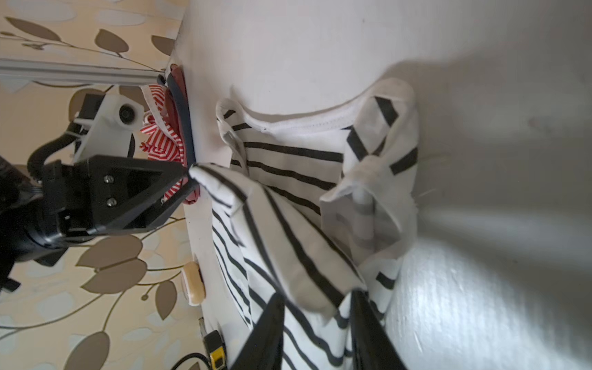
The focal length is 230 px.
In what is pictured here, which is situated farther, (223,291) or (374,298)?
(223,291)

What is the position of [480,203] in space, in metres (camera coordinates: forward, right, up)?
(0.078, 0.066, -0.006)

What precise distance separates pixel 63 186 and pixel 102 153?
6.6cm

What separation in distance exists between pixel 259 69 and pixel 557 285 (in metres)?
0.19

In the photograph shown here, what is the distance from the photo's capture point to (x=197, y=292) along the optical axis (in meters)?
0.63

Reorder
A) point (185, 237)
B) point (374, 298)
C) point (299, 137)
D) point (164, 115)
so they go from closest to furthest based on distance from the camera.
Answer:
point (374, 298) < point (299, 137) < point (164, 115) < point (185, 237)

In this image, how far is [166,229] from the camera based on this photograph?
0.77 m

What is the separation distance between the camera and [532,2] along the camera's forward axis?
0.06m

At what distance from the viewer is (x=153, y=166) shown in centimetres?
27.8

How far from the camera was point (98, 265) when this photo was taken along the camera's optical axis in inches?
27.05

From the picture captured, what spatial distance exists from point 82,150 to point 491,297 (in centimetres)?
38.8

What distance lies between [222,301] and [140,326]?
44.6cm

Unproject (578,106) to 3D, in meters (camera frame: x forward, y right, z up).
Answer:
(0.055, 0.075, 0.019)

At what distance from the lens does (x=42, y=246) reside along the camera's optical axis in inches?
10.70

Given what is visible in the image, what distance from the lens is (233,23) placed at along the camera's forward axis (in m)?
0.20

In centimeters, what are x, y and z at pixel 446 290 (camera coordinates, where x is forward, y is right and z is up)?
(9.5, 6.4, -4.1)

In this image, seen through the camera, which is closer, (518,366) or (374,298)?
(518,366)

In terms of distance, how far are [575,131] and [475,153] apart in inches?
0.93

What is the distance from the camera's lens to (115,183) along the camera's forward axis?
0.27m

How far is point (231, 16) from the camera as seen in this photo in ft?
0.65

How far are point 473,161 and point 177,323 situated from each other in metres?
0.96

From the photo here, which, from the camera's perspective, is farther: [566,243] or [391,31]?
[391,31]

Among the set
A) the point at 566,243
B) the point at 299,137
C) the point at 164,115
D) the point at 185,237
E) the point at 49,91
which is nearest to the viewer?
the point at 566,243
